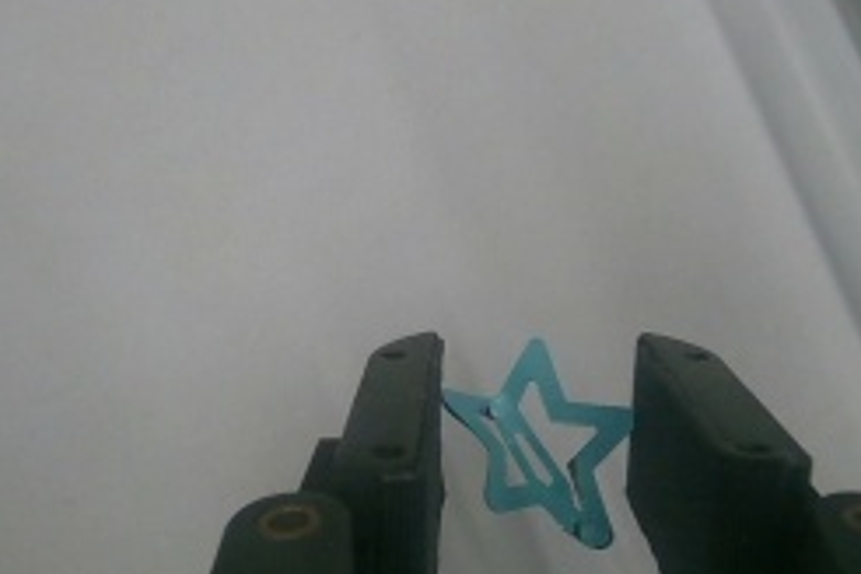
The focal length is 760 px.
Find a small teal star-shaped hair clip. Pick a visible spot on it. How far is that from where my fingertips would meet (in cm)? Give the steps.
Where the fingertips would meet: pixel (517, 390), depth: about 11.2 cm
Small teal star-shaped hair clip: pixel (540, 442), depth: about 9.0 cm
Forward = object depth - fingertip depth = 9.0 - 11.2 = -2.2 cm
Right of the fingertips: about 0.1 cm
Down from the fingertips: about 0.5 cm
Total distance = sqrt(forward^2 + right^2 + down^2) = sqrt((-2.2)^2 + 0.1^2 + 0.5^2) = 2.3 cm
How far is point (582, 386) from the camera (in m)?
0.14
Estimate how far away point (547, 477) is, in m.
0.09
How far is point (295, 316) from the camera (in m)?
0.14
